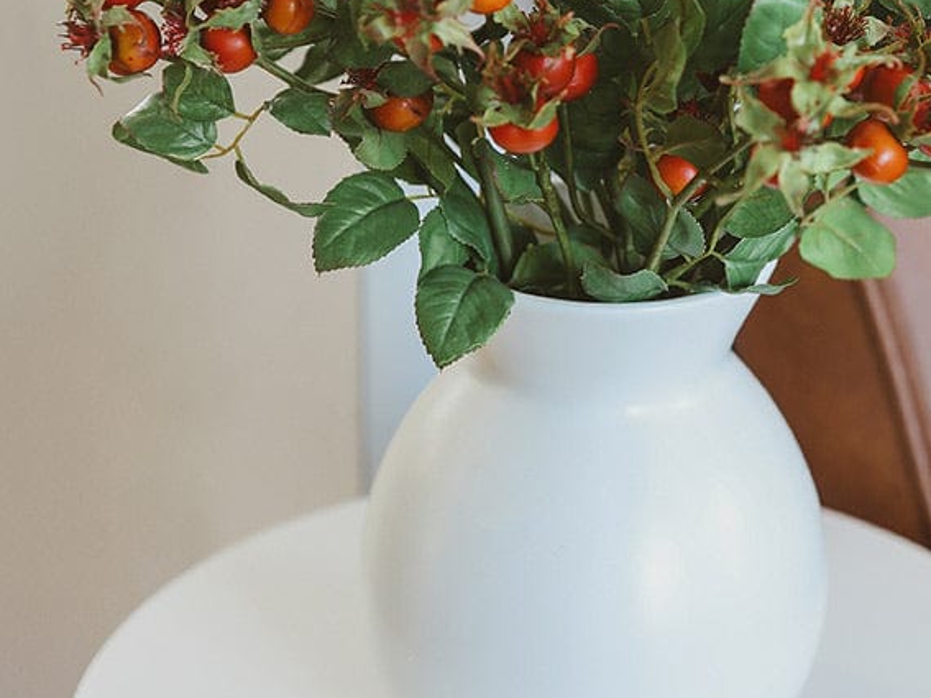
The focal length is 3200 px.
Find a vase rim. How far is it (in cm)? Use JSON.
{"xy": [636, 304], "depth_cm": 128.6}
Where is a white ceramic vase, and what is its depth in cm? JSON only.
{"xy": [596, 554], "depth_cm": 130.7}
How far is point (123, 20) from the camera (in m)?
1.188
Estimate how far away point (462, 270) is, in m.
1.272
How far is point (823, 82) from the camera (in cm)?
112.7
